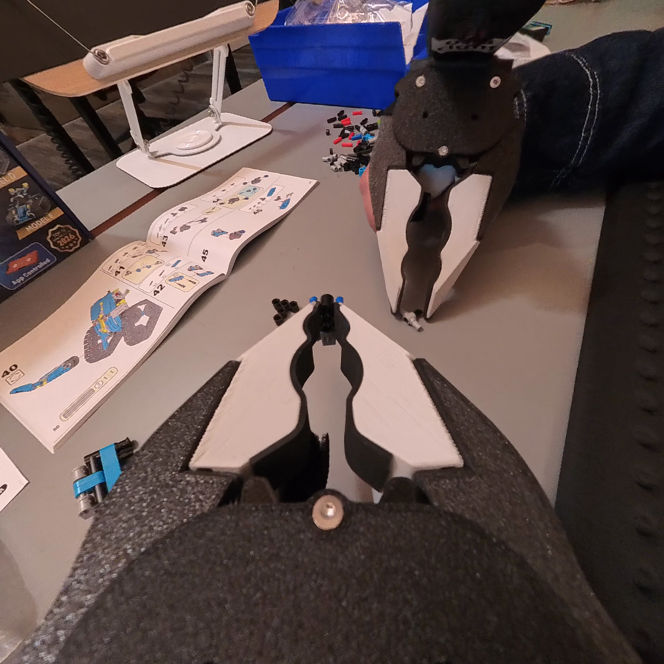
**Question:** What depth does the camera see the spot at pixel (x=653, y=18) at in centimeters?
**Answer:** 58.7 cm.

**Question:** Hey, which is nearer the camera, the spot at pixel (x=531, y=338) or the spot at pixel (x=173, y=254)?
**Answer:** The spot at pixel (x=531, y=338).

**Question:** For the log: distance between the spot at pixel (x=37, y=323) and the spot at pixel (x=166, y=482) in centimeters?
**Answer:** 32.7 cm.

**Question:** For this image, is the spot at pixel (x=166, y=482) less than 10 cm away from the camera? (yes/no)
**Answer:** Yes.

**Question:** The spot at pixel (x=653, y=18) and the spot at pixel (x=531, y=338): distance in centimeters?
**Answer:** 93.2 cm.

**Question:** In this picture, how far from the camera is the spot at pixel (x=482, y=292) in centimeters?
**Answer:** 23.4 cm.

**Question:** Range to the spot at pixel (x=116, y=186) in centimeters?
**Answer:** 41.3 cm.

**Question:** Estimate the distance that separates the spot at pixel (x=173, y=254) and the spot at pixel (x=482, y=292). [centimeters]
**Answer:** 30.5 cm.

